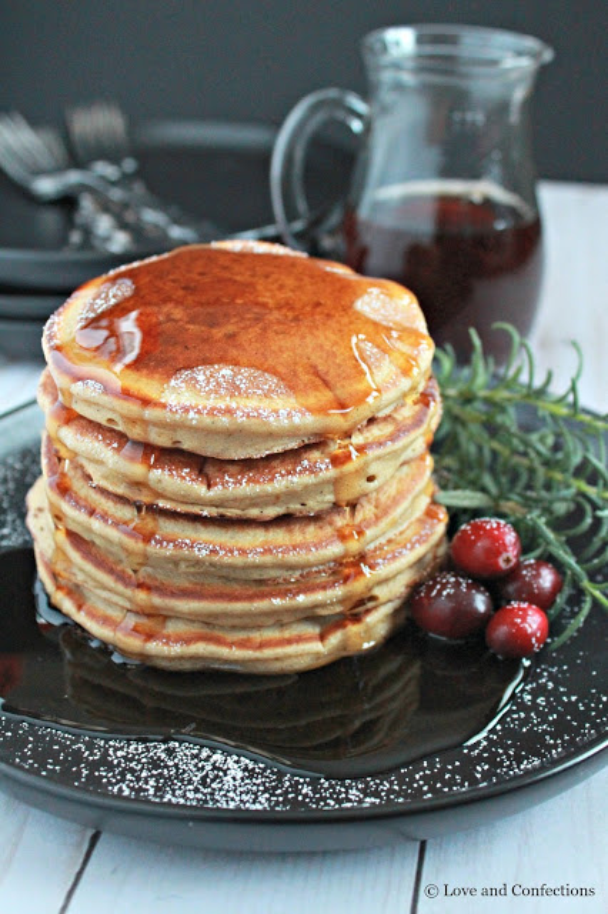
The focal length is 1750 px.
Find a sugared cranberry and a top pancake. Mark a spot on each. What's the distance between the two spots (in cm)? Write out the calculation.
Sugared cranberry: at (451, 606), depth ≈ 41.7 cm
Top pancake: at (237, 349), depth ≈ 39.7 cm
Difference in the image plane ≈ 7.8 cm
Depth difference = 41.7 - 39.7 = 2.0 cm
Distance = √(difference in the image plane² + depth difference²) = √(7.8² + 2.0²) = 8.1 cm
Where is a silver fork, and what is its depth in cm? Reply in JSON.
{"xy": [123, 169], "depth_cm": 68.9}
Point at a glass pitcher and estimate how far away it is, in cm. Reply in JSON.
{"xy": [434, 174], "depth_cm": 53.6}
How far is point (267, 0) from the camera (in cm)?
89.8
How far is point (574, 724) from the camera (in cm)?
38.9
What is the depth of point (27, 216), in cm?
64.1
